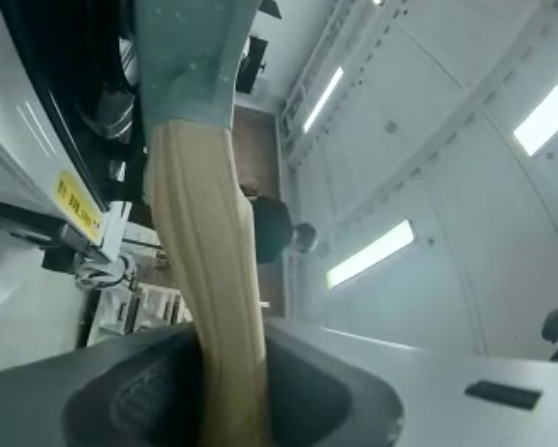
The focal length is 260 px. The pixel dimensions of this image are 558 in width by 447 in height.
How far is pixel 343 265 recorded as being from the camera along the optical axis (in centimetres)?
262.7

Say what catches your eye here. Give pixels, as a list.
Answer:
- handle (205, 260)

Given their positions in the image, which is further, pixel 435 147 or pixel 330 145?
pixel 330 145

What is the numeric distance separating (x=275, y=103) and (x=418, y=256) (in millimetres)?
4117

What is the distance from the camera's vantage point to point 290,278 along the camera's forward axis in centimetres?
370.7

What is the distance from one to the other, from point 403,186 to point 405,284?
92.4 cm

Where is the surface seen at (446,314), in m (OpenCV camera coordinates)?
(1.309, 0.721, 1.904)

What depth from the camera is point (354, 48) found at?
3.151 meters

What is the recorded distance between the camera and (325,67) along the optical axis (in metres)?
3.998

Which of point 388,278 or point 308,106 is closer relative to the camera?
point 388,278

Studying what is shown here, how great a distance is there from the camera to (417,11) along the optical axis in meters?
2.308

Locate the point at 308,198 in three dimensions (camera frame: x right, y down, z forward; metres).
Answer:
(0.486, -0.403, 4.325)

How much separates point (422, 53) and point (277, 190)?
297.9cm

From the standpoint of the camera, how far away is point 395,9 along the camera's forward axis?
8.528 feet

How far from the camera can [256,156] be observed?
4615mm

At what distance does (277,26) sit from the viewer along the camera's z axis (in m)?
3.800

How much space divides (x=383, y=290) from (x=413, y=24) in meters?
2.923

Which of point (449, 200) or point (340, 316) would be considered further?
point (340, 316)
